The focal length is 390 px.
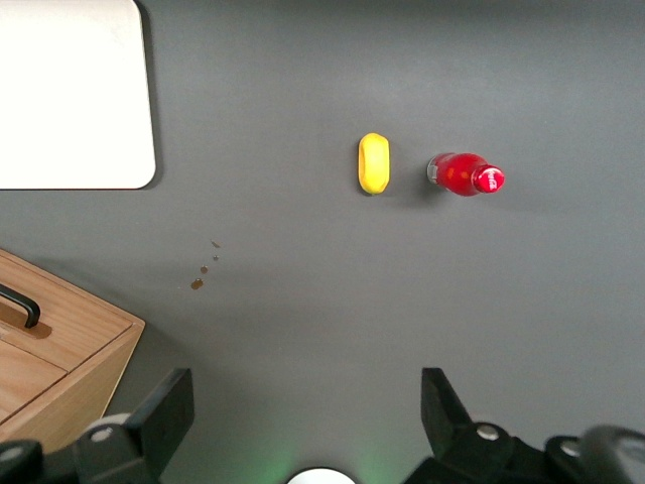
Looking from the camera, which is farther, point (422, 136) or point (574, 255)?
point (574, 255)

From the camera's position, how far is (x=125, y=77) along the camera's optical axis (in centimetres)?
53.8

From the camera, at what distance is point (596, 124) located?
1.791 ft

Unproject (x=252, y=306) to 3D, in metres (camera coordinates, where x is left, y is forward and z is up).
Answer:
(0.118, 0.613, -0.100)

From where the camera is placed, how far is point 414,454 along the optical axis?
0.669m

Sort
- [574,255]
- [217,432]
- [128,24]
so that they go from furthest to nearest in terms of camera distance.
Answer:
[217,432] > [574,255] > [128,24]

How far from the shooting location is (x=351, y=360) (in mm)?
631

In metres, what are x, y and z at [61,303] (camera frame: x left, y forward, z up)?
(0.385, 0.559, -0.088)

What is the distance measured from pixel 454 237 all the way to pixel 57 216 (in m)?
0.602

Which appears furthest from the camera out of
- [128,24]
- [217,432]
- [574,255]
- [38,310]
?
[217,432]

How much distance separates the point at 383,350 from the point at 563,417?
333 mm

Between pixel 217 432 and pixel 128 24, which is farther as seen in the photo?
pixel 217 432

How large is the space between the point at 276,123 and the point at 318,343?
345 mm

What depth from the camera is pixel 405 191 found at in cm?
57.0

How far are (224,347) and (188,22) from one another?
0.482 meters

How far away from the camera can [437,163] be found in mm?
510

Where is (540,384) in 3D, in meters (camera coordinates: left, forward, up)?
(-0.353, 0.636, -0.235)

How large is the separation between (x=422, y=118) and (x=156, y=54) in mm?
381

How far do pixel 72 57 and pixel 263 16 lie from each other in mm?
273

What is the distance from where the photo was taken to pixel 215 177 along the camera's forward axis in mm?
571

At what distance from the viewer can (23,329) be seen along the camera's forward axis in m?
0.484

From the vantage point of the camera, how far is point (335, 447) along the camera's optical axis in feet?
2.189

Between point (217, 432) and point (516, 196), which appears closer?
point (516, 196)
